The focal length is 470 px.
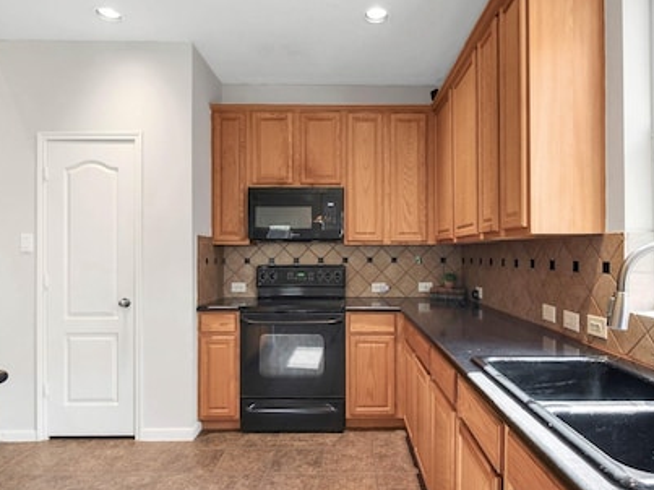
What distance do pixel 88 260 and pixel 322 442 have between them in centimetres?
200

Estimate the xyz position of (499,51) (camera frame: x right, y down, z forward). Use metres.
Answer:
(0.78, -0.88, 2.06)

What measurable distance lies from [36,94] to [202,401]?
7.71 feet

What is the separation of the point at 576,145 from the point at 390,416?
233 cm

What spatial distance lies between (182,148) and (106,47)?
2.71ft

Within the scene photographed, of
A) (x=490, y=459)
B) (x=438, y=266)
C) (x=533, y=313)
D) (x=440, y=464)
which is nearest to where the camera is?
(x=490, y=459)

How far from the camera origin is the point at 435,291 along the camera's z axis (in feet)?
12.7

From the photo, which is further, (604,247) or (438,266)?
(438,266)

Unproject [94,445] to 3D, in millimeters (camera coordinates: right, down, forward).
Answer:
(-1499, 1319, 3245)

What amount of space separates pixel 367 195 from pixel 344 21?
129 cm

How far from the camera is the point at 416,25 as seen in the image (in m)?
2.90

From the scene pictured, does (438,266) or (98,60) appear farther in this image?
(438,266)

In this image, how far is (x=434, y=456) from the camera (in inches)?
82.0

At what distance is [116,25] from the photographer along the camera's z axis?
310 cm

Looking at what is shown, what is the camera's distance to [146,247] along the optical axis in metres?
3.32

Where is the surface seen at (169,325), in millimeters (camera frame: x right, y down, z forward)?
(-1044, 547, 3307)

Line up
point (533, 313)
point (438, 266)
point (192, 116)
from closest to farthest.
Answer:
point (533, 313)
point (192, 116)
point (438, 266)

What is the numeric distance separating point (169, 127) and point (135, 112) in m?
0.25

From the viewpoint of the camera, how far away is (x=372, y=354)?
3.37 m

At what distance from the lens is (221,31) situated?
10.2 ft

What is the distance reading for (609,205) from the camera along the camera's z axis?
172 cm

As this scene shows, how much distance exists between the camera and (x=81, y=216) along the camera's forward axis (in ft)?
11.1
